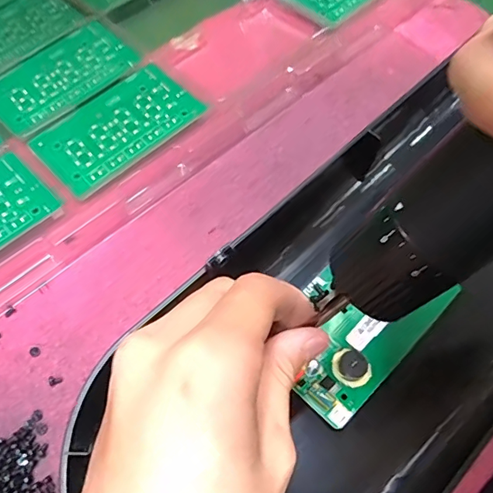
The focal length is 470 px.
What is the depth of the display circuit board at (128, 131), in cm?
31.2
